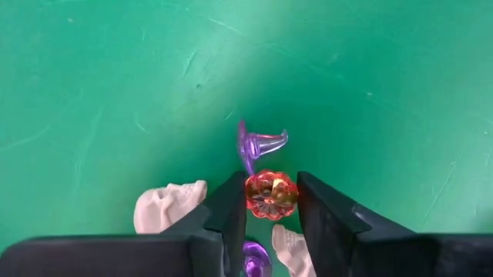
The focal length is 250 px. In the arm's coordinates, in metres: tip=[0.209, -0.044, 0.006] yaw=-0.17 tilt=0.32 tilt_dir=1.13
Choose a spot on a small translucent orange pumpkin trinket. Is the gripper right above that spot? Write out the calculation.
Small translucent orange pumpkin trinket: at (270, 195)
Going straight down, the gripper lands at: (271, 184)
Gap right in the image ≈ -0.003 m
Gap up in the image ≈ -0.001 m
Image right, in the arm's axes = (cos(yaw), sin(yaw)) = (cos(-0.17), sin(-0.17)) = (0.986, -0.169)
Image up, in the arm's axes = (-sin(yaw), cos(yaw)) = (0.169, 0.986)
Move = gap right · image right + gap up · image up = -0.003 · (0.986, -0.169) + (-0.001) · (0.169, 0.986) = (-0.003, 0.000) m
Target = tip + move = (0.209, -0.044) + (-0.003, 0.000) = (0.206, -0.044) m
Distance to move = √((-0.003)² + 0.000²) = 0.003 m
Lined up (within 0.02 m)? 0.003 < 0.02, so yes
